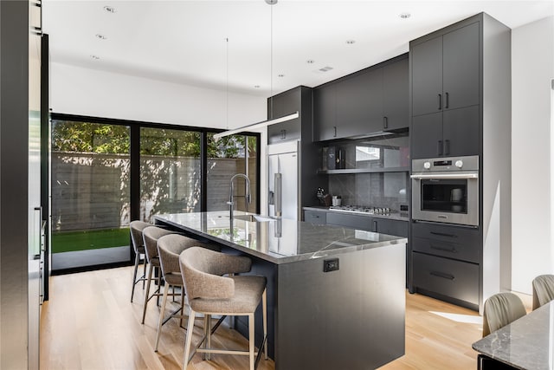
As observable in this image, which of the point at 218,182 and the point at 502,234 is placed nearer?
the point at 502,234

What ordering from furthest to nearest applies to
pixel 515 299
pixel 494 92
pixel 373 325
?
pixel 494 92, pixel 373 325, pixel 515 299

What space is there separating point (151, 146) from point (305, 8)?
343 centimetres

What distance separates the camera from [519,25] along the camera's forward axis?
369cm

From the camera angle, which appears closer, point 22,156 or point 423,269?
point 22,156

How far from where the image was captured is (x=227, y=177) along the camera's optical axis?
21.2 feet

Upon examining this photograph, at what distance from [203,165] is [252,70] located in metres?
1.90

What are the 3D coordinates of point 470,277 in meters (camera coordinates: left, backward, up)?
(-1.92, -3.49, -0.92)

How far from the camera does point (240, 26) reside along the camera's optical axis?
3.74 meters

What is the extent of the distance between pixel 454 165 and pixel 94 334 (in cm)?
370

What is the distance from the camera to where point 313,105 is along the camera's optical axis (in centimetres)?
605

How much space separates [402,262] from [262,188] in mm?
4444

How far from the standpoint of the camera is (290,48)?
4.34m

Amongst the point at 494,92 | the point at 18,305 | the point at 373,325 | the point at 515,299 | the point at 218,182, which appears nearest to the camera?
the point at 18,305

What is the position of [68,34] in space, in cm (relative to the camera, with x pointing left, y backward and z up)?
(233, -395, 169)

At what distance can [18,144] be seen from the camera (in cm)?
104

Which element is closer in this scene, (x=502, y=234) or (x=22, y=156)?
(x=22, y=156)

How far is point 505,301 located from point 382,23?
302cm

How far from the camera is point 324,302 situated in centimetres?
216

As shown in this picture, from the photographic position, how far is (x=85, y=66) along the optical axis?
5.02m

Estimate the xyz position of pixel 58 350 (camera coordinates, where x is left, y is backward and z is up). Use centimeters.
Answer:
(165, -266, -125)

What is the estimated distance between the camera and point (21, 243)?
1.06 m

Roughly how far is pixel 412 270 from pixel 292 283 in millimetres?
2523
